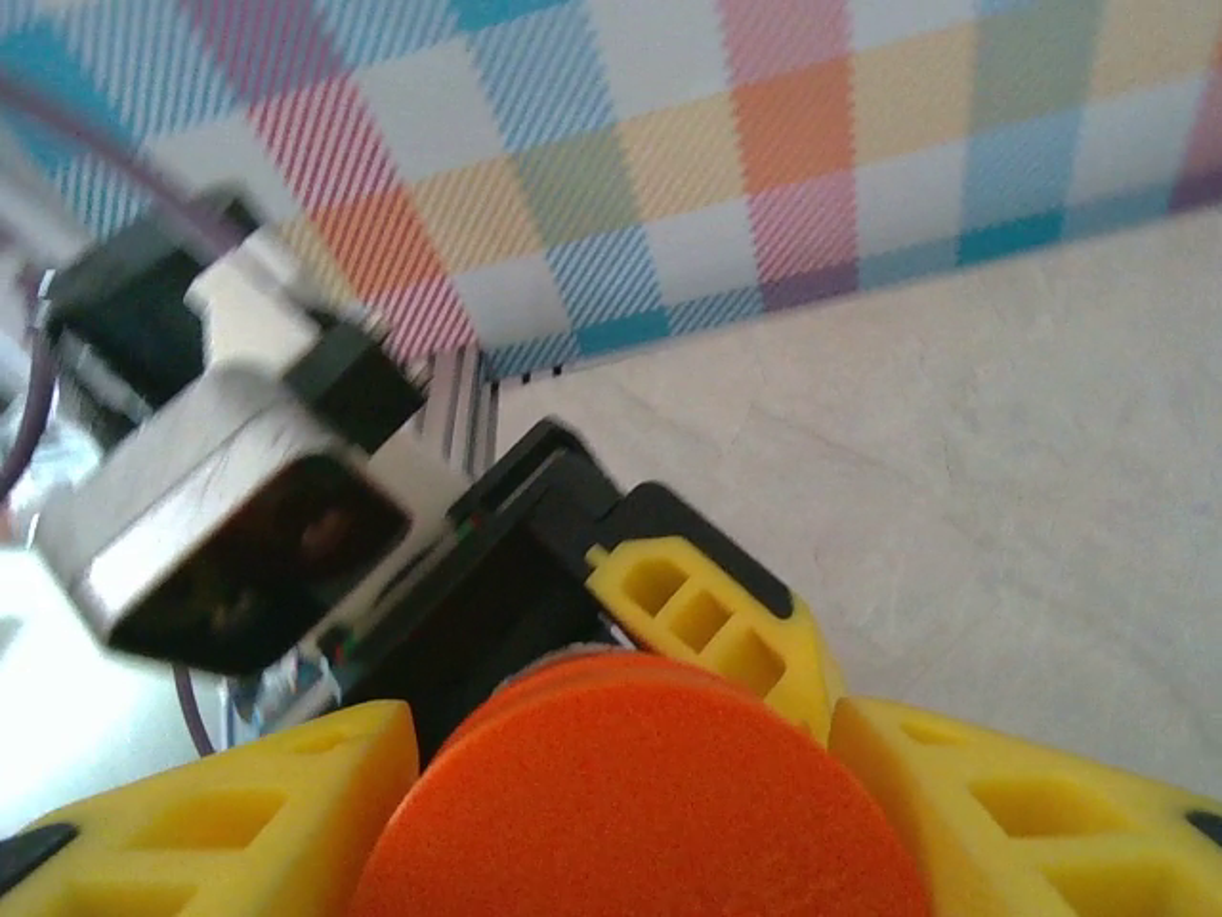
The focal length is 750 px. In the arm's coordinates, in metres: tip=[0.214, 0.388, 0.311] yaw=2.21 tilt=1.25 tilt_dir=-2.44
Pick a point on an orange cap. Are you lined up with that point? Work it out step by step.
Orange cap: pixel (638, 803)
Spot straight below the gripper: below the image
Error right in the image ≈ 0.007 m
Error up in the image ≈ -0.016 m (as if seen from straight overhead; perspective puts the point's pixel above the landing spot)
Image right, in the arm's axes = (cos(yaw), sin(yaw)) = (cos(2.21), sin(2.21)) = (-0.597, 0.803)
Image up, in the arm's axes = (-sin(yaw), cos(yaw)) = (-0.803, -0.597)
Move = error right × image right + error up × image up = 0.007 × (-0.597, 0.803) + (-0.016) × (-0.803, -0.597) = (0.009, 0.015) m
Goal = tip + move = (0.214, 0.388) + (0.009, 0.015) = (0.223, 0.403) m
Distance to move = √(0.009² + 0.015²) = 0.017 m
Lined up (within 0.02 m)? 0.017 < 0.02, so yes
